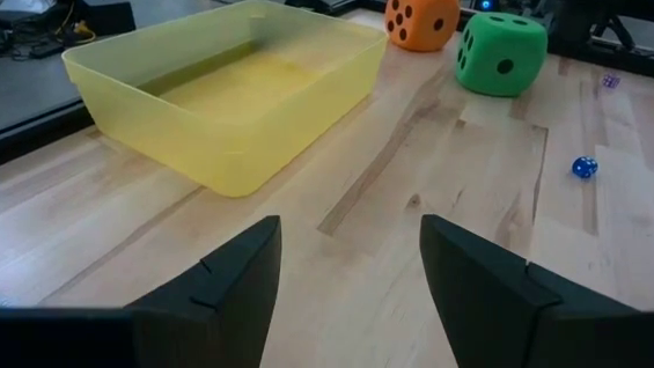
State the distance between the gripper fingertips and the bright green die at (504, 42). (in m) About 0.386 m.
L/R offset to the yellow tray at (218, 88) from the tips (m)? It comes to 0.122 m left.
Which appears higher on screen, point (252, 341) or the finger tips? In the picture, the finger tips appear higher than point (252, 341).
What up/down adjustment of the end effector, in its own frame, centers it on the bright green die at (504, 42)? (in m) It's 0.041 m up.
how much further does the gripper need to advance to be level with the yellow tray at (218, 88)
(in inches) Close to 12.3 in.
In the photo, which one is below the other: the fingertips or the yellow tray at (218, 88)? The fingertips appear below the yellow tray at (218, 88) in the photo.
